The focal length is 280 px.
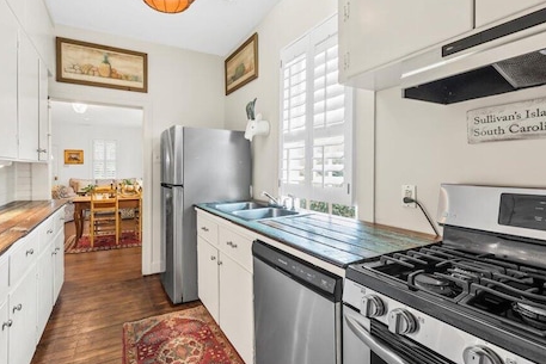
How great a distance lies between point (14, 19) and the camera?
1.52 meters

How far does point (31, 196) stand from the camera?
258cm

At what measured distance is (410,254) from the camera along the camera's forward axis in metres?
1.17

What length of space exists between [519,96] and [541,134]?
0.53 ft

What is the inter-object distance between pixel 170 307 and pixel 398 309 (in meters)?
2.27

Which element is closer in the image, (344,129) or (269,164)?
(344,129)

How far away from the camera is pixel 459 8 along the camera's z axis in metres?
0.97

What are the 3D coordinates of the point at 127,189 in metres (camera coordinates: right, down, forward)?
(-2.98, 0.13, 5.43)

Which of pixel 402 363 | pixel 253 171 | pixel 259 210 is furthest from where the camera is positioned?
pixel 253 171

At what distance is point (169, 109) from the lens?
128 inches

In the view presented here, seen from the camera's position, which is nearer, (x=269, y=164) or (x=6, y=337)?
(x=6, y=337)

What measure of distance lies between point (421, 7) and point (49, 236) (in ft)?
8.91

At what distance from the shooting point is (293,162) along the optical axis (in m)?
2.38

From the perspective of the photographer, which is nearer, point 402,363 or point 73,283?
point 402,363

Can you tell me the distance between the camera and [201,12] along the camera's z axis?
8.17ft

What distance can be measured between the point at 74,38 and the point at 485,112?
3.55 meters

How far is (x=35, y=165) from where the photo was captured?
2579 mm

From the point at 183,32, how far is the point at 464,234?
3.01 meters

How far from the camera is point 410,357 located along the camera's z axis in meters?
0.87

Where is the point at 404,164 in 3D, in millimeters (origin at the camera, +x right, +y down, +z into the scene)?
(670, -107, 1591)

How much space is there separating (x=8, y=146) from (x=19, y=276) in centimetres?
79

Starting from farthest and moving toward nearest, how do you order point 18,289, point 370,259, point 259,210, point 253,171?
1. point 253,171
2. point 259,210
3. point 18,289
4. point 370,259

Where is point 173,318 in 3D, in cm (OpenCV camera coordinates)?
(-84, 111, 237)
